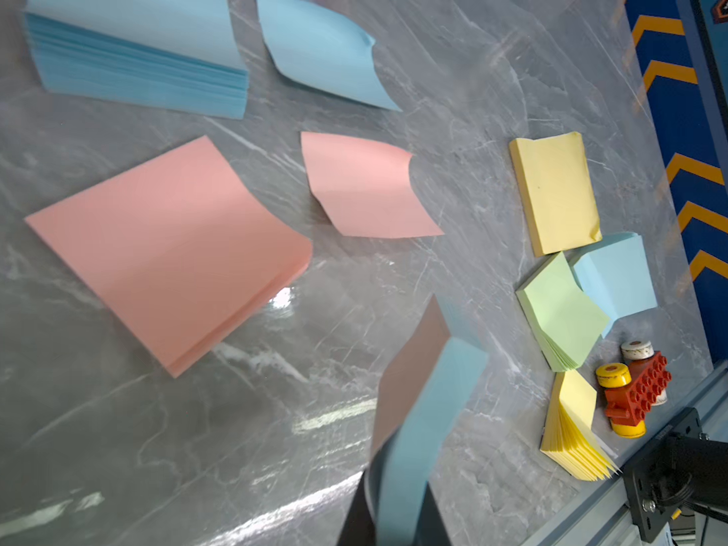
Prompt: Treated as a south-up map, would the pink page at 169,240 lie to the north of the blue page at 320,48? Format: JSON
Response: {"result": "yes"}

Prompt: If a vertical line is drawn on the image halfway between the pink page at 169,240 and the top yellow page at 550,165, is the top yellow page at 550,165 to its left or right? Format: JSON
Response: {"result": "right"}

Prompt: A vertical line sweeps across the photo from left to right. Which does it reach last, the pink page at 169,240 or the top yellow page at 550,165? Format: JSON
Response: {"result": "the top yellow page"}

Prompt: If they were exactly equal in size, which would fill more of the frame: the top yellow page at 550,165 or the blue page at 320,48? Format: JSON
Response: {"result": "the blue page"}

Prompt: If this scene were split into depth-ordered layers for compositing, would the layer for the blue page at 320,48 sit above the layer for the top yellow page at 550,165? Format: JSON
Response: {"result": "yes"}

